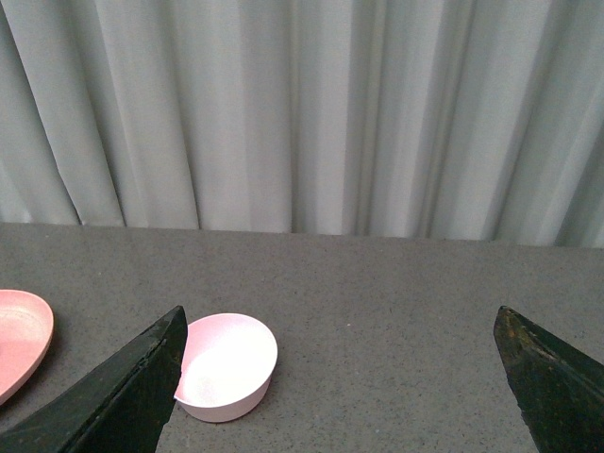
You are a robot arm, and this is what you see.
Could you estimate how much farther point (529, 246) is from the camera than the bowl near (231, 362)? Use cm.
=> 22.2
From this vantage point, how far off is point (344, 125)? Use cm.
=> 59.6
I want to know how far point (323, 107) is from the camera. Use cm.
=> 59.3
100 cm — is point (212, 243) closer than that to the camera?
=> Yes.
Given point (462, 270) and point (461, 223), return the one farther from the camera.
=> point (461, 223)
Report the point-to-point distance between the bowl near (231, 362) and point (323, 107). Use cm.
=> 39.9
